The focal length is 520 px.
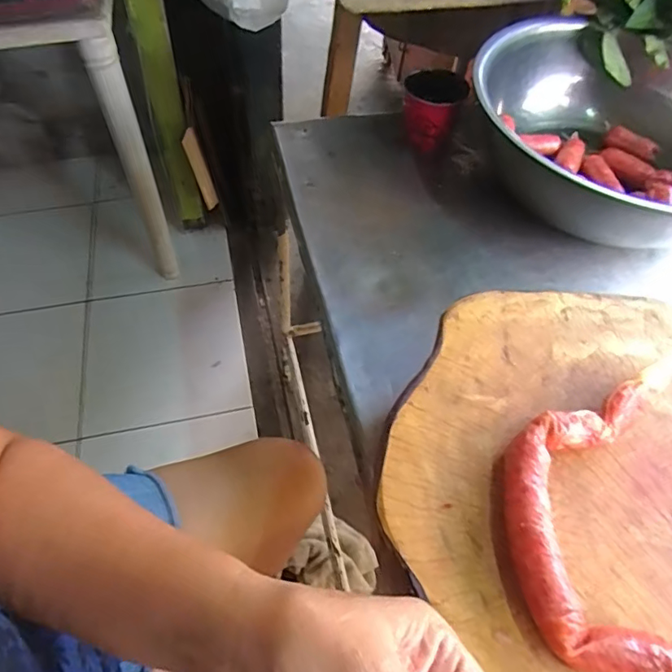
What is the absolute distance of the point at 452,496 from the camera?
372 millimetres

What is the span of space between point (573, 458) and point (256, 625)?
10.27 inches

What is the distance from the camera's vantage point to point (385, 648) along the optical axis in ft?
0.736

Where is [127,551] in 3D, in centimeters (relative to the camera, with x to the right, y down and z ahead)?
(-11.0, 11.0, 27.5)

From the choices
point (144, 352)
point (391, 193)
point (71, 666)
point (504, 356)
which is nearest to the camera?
point (71, 666)

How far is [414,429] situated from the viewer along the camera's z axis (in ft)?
1.298

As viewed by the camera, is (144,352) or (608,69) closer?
(608,69)

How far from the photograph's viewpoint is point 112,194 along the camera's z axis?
152.4cm

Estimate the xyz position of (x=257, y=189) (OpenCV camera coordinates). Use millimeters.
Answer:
(-218, -408, 1365)

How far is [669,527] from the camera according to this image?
375 millimetres

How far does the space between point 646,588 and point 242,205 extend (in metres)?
1.279

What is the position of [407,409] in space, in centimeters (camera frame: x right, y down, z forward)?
(5.2, 5.2, 40.3)

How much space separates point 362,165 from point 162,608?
0.593 metres

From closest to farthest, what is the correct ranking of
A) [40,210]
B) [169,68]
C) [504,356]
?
[504,356], [169,68], [40,210]

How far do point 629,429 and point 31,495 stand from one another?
411mm

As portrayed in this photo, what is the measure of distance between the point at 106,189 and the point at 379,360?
138.2 cm

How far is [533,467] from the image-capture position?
1.189ft

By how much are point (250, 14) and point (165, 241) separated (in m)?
0.657

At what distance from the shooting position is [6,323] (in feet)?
4.234

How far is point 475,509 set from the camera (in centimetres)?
36.8

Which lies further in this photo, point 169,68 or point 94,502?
point 169,68

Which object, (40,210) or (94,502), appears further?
(40,210)

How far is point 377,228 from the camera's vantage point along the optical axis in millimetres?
636
